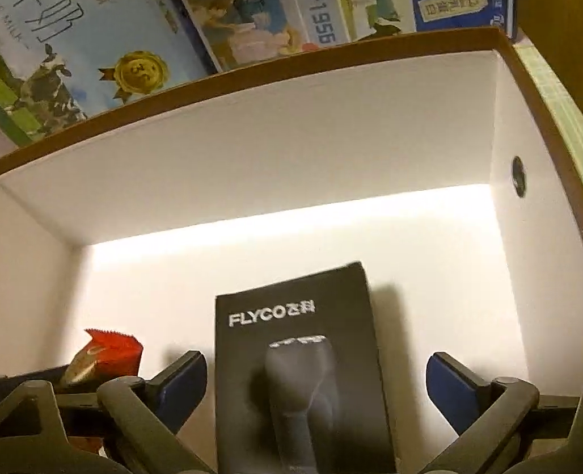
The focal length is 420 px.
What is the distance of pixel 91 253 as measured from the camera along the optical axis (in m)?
0.33

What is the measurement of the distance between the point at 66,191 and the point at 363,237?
20.8 centimetres

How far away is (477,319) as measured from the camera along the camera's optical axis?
213 mm

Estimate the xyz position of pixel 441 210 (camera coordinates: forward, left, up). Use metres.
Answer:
(0.253, -0.093, 0.017)

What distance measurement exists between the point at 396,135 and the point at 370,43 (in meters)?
0.06

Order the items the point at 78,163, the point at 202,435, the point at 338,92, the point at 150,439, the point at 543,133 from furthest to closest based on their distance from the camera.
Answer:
the point at 78,163, the point at 202,435, the point at 338,92, the point at 543,133, the point at 150,439

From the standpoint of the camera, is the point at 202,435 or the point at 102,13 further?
the point at 102,13

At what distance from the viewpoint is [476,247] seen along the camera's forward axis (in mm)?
234

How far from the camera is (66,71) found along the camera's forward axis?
308mm

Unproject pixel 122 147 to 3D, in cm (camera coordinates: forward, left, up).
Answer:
(23.5, 10.1, 5.4)

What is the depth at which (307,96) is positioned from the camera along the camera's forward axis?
0.20m

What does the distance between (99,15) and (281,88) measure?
7.44 inches

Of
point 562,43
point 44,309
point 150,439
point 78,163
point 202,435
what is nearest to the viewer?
point 150,439

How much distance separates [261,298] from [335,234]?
81mm

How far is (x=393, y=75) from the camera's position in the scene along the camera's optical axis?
188mm

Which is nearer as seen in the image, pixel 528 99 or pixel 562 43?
pixel 528 99

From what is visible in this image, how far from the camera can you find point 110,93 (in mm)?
337

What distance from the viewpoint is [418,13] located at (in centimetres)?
31.1

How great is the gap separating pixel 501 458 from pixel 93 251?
33.9 centimetres

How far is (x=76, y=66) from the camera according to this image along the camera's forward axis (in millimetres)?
306

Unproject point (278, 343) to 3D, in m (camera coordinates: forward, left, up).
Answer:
(0.193, 0.006, -0.049)

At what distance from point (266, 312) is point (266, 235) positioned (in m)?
0.09

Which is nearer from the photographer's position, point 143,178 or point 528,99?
point 528,99
